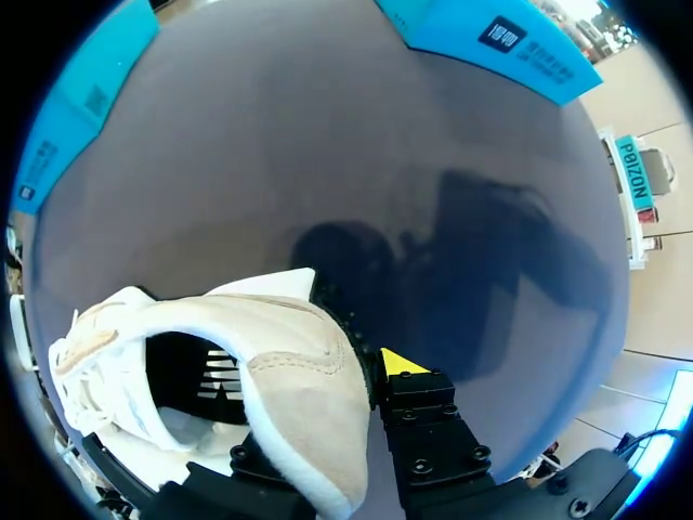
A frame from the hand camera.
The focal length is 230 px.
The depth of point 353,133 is 15.4 cm.
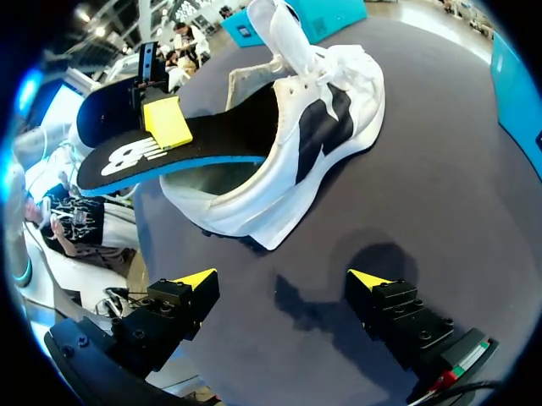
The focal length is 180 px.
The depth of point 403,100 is 16.7 cm.
